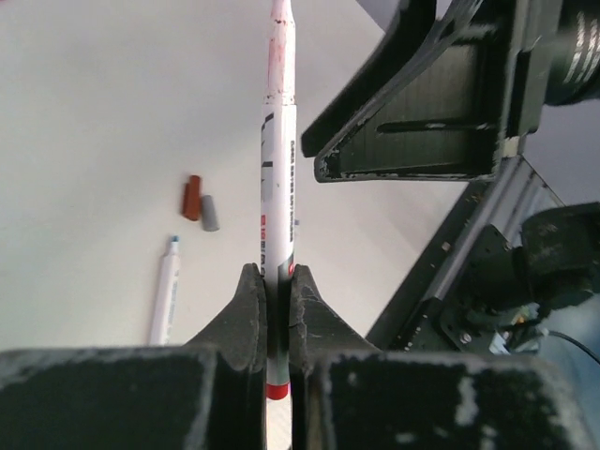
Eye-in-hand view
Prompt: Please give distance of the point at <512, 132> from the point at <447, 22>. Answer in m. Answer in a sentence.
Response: The straight-line distance between the point at <512, 132> and the point at <447, 22> is 0.060 meters.

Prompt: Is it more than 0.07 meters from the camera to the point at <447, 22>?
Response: yes

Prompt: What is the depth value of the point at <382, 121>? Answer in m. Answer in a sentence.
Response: The z-distance from the camera to the point at <382, 121> is 0.182 meters.

